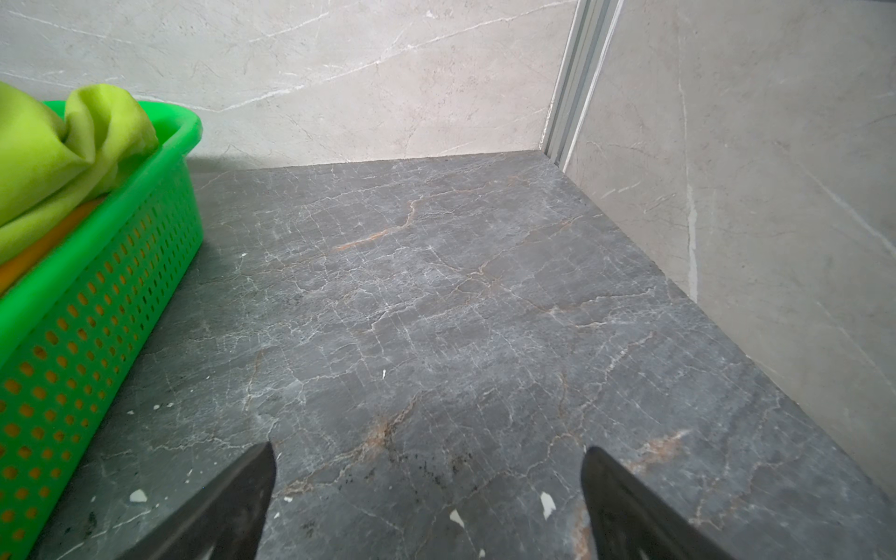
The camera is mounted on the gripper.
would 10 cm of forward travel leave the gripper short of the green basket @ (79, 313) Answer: Nope.
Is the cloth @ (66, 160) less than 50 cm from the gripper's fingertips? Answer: Yep.
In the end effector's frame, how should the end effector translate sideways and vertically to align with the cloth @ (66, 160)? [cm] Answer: left by 16.7; up by 6.9
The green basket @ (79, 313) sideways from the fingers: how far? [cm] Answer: left by 17.6
